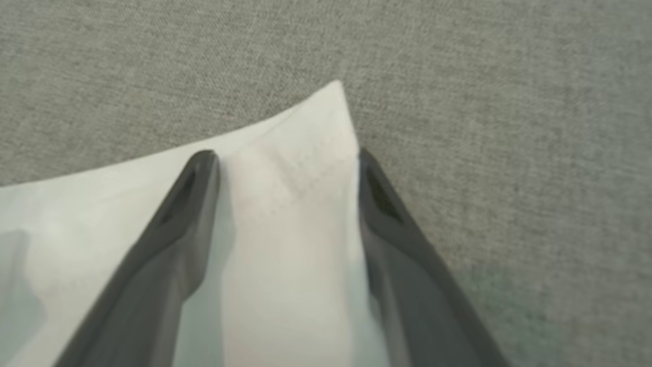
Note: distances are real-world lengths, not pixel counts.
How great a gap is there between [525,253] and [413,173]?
0.088ft

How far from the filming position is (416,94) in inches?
4.43

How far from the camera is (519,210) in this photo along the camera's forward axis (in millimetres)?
102

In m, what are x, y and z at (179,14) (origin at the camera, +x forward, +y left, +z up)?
(0.123, 0.043, 0.050)

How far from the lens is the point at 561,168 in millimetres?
106

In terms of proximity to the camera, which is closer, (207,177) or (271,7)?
(207,177)

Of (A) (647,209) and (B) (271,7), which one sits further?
(B) (271,7)

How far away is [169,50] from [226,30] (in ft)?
0.057

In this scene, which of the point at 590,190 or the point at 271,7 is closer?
the point at 590,190

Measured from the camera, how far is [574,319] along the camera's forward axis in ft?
0.312

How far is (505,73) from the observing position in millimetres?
115

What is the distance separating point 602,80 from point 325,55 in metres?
0.067

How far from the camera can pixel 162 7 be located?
12.4cm

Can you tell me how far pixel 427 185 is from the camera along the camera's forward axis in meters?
0.104

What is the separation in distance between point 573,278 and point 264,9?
99 millimetres

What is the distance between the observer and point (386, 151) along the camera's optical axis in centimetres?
10.7

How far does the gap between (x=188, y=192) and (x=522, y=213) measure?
7.1cm

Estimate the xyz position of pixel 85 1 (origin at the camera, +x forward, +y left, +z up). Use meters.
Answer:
(0.125, 0.075, 0.057)

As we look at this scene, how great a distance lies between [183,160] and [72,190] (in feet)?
0.090

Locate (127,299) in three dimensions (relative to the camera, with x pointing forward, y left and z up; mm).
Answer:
(67, 30, -18)

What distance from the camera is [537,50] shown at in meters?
0.118
